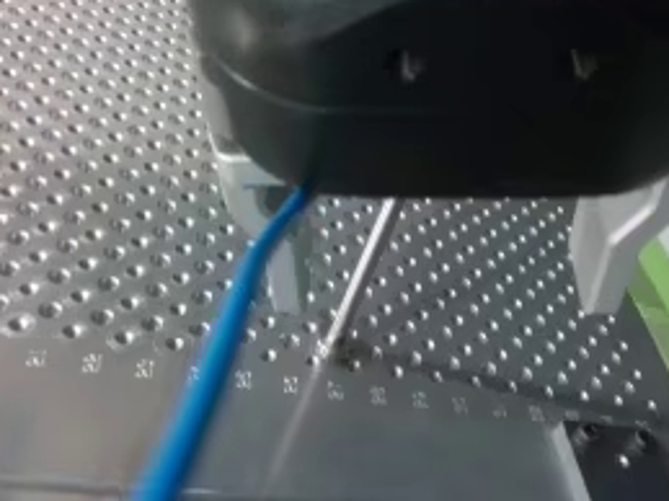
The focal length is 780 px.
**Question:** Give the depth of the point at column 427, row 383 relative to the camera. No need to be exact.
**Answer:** 359 millimeters

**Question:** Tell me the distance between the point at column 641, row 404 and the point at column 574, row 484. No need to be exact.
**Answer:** 79 millimeters

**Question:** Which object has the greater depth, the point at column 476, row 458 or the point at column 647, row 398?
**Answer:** the point at column 647, row 398

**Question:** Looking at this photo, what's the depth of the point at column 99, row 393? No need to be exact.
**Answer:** 306 millimeters

